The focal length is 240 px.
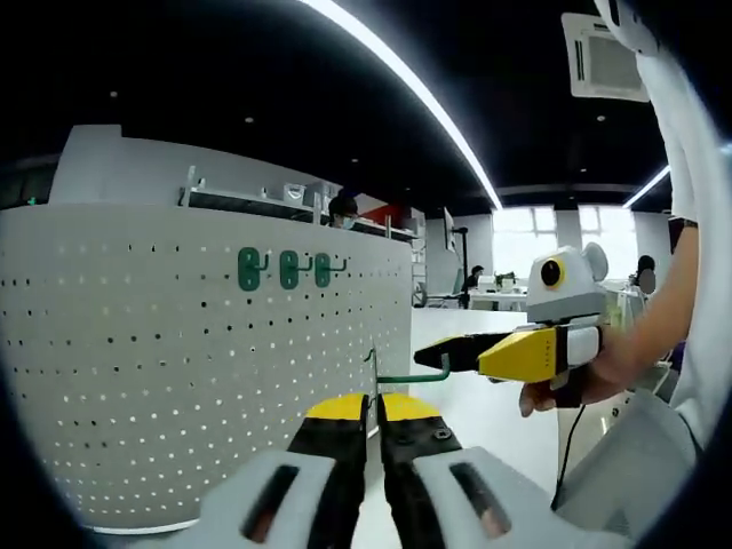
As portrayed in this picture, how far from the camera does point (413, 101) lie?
2.061 meters

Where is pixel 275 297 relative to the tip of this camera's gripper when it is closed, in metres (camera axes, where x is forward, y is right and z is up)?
(0.129, -0.103, 0.031)

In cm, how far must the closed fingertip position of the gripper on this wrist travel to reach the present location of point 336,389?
23.9

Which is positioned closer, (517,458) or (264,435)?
(264,435)

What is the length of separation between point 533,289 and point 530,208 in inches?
243.08

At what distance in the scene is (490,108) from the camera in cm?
204.9

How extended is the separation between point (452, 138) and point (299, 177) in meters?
2.165

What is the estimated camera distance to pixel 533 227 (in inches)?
186.10

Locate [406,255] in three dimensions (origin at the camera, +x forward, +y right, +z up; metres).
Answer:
(0.487, 0.074, 0.049)

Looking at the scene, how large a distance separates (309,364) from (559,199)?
6296 mm

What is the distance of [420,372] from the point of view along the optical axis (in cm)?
71.4

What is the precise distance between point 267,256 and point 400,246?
11.33 inches

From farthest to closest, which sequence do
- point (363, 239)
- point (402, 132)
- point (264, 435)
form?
point (402, 132) > point (363, 239) > point (264, 435)

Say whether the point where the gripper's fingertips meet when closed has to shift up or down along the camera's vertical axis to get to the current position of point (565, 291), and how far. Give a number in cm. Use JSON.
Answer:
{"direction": "up", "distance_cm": 4.1}

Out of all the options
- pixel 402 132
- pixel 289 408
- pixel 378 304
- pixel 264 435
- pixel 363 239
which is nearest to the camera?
pixel 264 435

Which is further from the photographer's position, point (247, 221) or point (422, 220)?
point (422, 220)

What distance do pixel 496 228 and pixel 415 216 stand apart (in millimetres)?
2018

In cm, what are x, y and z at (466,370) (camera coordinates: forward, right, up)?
(16.6, 7.4, -6.9)

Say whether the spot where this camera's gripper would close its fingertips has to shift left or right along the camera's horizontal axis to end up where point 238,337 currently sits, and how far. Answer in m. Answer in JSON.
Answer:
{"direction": "left", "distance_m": 0.132}

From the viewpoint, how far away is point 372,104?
6.876 feet

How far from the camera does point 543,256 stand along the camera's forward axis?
17.9 centimetres

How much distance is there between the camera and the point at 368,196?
14.967ft

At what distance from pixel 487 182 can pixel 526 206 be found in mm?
2168

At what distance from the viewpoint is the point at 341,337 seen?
0.338m

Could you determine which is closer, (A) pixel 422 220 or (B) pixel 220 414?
(B) pixel 220 414

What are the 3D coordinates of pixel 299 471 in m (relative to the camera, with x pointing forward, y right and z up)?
(0.047, -0.019, -0.051)

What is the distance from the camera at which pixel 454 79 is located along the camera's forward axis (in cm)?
168.4
